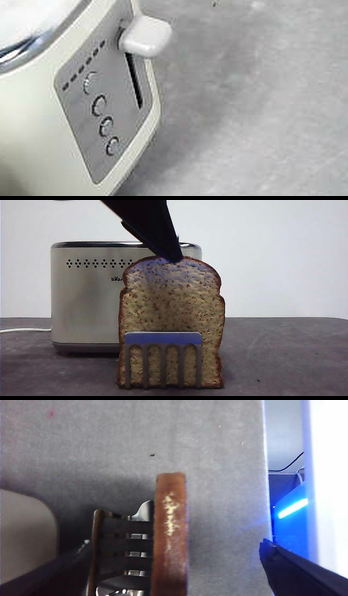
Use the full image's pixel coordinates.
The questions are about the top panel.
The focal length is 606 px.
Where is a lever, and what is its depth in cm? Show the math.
Location: (147, 35)
Opposite edges: (125, 30), (167, 44)
Size in the image = √((167 − 125)² + (44 − 30)²) = 44 px
Actual size ≈ 2.8 cm
Depth = focal length × actual size ÷ size in the image = 606 × 2.8 ÷ 44 = 38.6 cm
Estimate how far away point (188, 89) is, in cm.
51.1
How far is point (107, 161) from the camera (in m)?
0.42
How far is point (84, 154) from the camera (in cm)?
39.2
